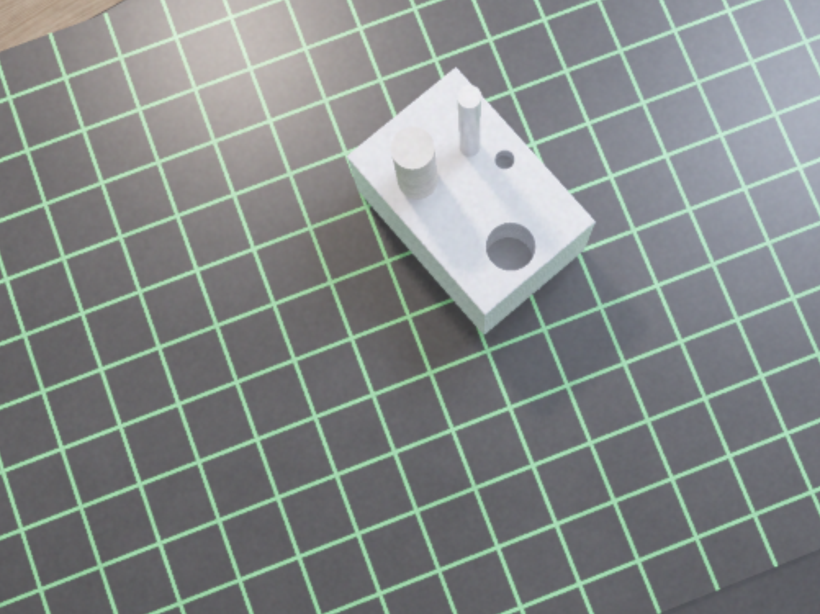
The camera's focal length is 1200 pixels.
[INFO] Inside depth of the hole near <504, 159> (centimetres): 1.0
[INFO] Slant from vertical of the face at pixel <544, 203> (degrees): 90
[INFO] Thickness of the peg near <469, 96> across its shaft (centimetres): 1.0
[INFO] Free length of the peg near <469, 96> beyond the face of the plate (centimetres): 6.7
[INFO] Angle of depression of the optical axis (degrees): 79
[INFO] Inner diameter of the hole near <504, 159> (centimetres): 1.0
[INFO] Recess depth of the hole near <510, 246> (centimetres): 3.0
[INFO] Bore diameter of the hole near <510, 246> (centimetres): 2.4
